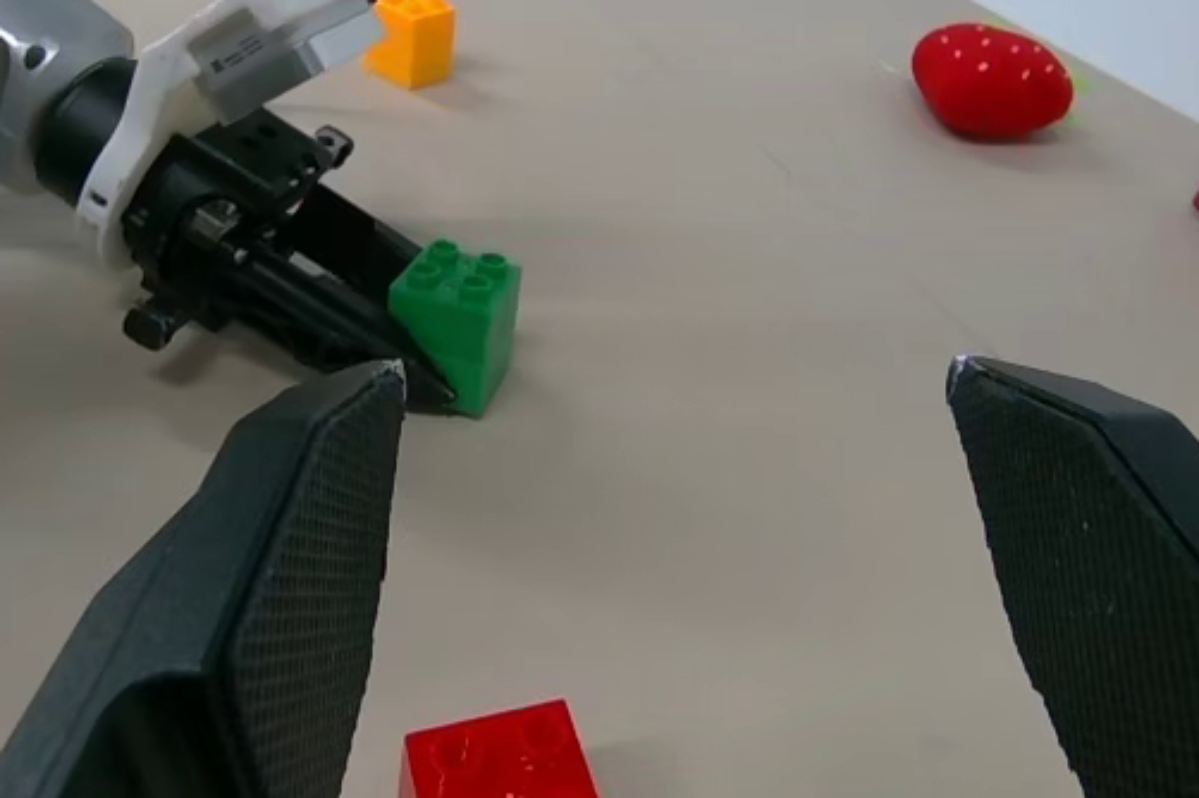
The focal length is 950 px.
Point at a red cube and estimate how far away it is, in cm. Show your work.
Location: (495, 789)
Endpoints: (402, 781), (591, 781)
Size in the image = 591 − 402 = 189 px
Physical size ≈ 3.2 cm
Distance from the camera = focal length × physical size ÷ size in the image = 950 × 3.2 ÷ 189 = 16.1 cm
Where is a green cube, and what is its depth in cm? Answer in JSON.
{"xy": [452, 299], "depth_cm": 26.0}
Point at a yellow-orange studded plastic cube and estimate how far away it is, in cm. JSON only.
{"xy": [416, 51], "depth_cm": 44.3}
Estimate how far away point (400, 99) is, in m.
0.44
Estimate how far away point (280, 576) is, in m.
0.07
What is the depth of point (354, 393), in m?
0.09
